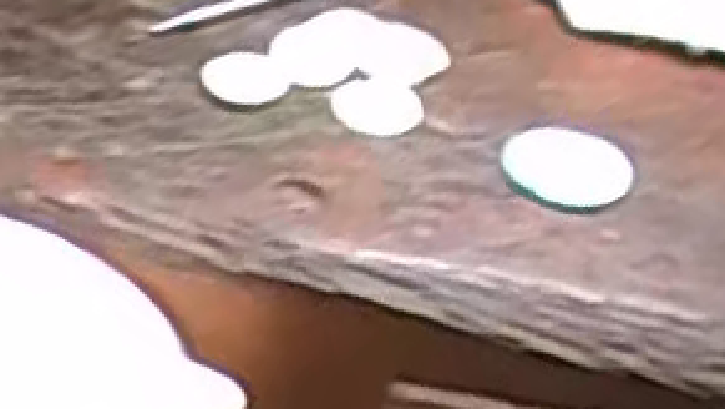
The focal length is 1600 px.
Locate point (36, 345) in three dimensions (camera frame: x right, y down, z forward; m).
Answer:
(-0.038, 0.016, 0.183)

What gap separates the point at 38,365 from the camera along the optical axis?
181mm

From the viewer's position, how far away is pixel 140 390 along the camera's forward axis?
18.1 cm

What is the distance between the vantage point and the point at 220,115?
20.8 centimetres

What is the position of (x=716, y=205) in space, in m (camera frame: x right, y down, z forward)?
(0.044, 0.000, 0.206)

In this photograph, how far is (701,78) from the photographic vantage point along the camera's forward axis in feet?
0.74

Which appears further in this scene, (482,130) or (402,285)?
(482,130)

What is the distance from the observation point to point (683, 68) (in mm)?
226

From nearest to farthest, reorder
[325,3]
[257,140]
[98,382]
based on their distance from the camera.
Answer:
1. [98,382]
2. [257,140]
3. [325,3]

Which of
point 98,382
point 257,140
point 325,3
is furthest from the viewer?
point 325,3

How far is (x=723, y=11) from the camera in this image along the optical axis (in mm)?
232

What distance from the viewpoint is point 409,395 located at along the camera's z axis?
0.647 feet

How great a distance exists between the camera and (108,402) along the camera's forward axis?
18.0cm

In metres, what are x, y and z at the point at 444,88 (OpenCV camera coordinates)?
(0.011, -0.016, 0.217)

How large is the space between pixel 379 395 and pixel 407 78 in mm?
45

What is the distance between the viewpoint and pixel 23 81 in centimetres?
20.9

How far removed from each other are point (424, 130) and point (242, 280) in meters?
0.03

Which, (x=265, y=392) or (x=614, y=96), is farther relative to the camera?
(x=614, y=96)

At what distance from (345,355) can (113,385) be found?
3.0 cm

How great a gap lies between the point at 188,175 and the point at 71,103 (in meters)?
0.02

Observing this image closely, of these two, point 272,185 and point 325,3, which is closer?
point 272,185

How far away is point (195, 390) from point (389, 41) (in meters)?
0.06

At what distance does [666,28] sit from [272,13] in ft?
0.18
